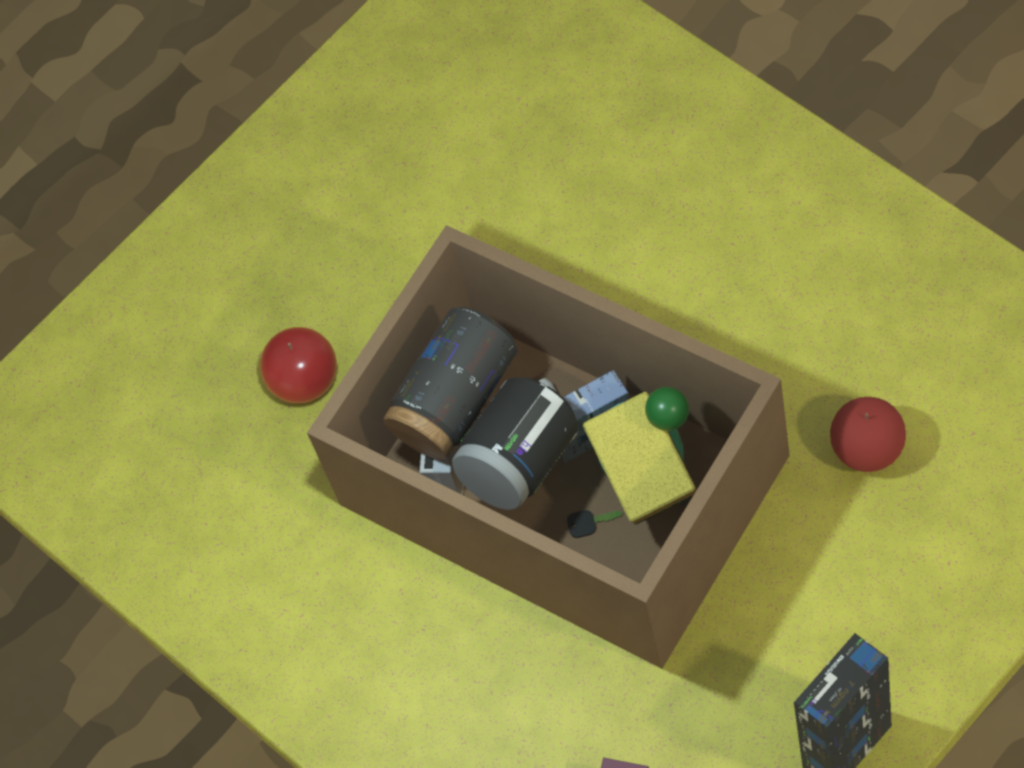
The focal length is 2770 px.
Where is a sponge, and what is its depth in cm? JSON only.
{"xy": [639, 460], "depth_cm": 269.7}
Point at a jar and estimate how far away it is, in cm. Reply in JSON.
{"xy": [515, 442], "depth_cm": 265.5}
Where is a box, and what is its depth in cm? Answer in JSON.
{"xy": [845, 707], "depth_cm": 247.3}
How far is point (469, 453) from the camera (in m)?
2.656
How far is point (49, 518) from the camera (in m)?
2.873
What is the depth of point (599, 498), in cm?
279.3
